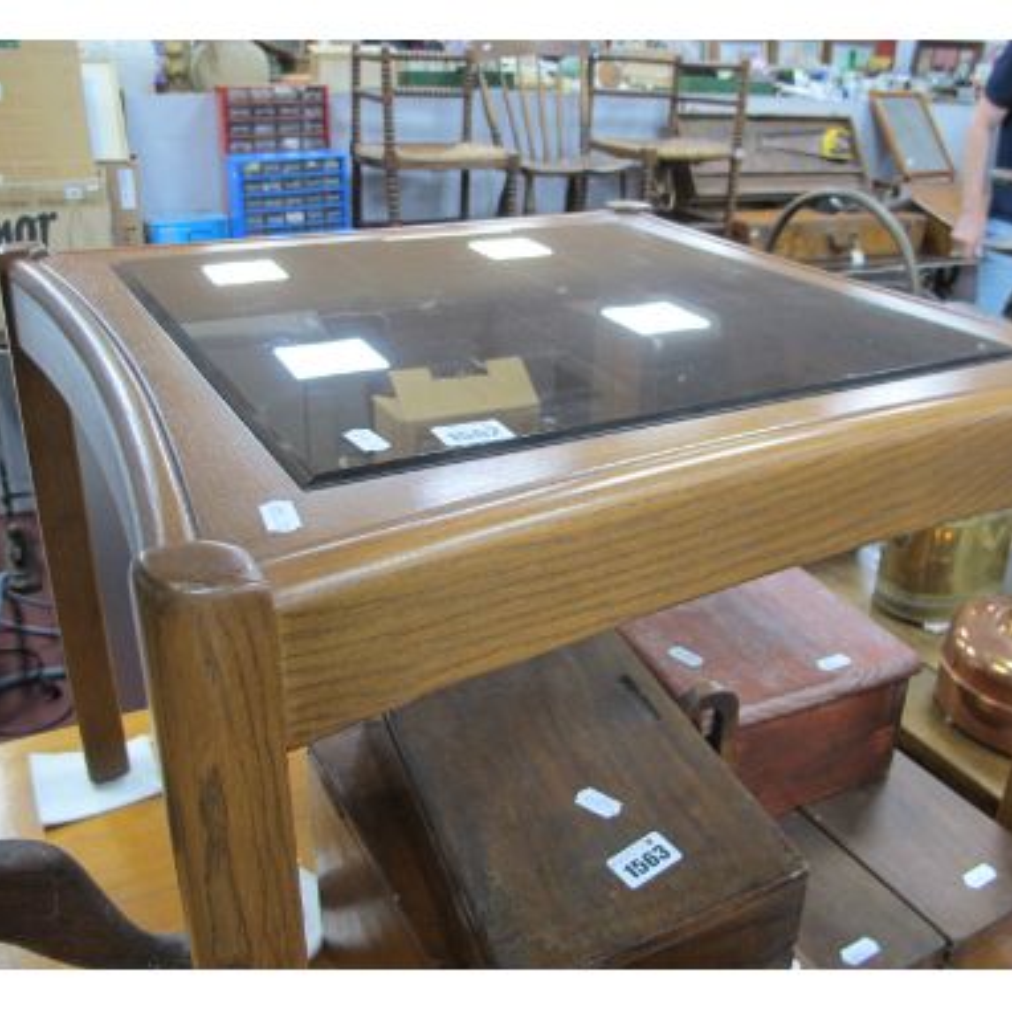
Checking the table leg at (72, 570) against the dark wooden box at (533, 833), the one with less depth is the dark wooden box.
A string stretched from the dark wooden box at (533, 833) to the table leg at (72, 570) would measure 0.494 m.
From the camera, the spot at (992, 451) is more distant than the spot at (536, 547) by 0.141 m.
